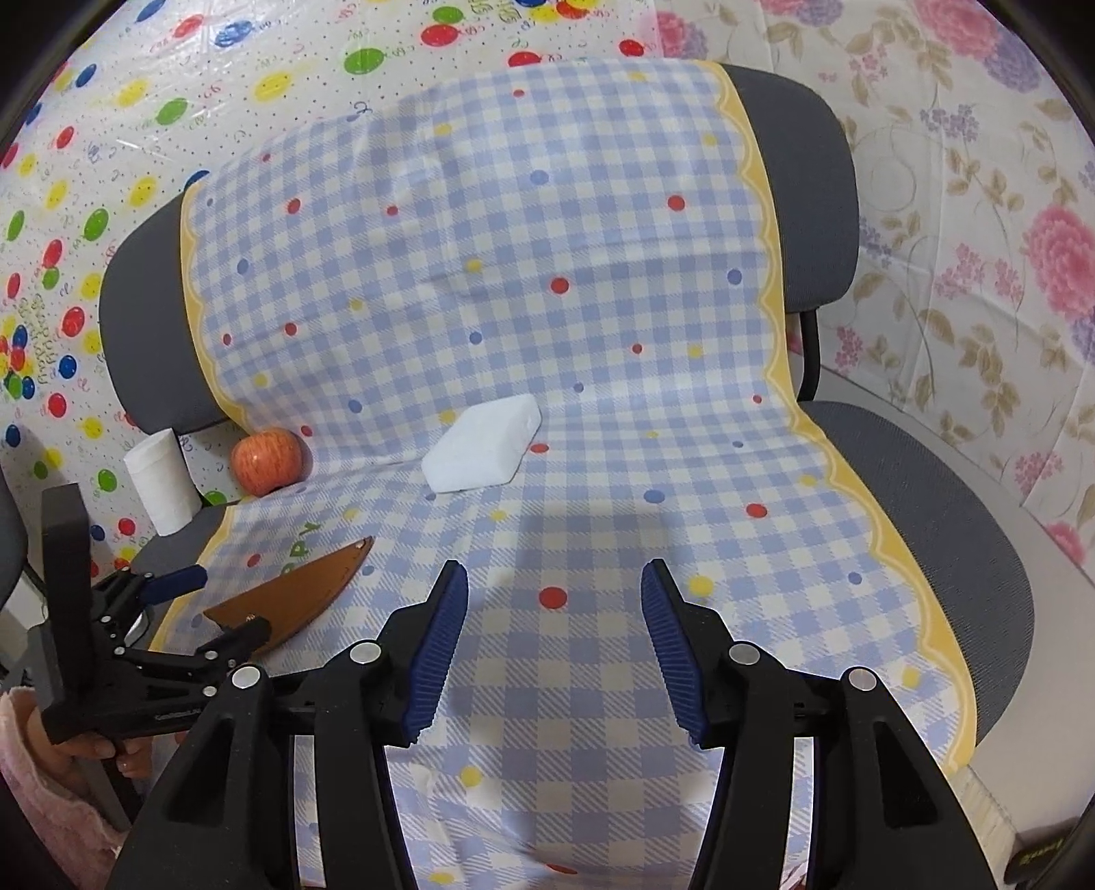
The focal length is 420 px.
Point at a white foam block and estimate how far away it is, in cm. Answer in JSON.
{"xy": [480, 452], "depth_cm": 31.0}
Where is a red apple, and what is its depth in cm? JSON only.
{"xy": [267, 461], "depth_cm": 35.2}
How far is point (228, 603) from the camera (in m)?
0.22
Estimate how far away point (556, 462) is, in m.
0.33
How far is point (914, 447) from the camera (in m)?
0.27
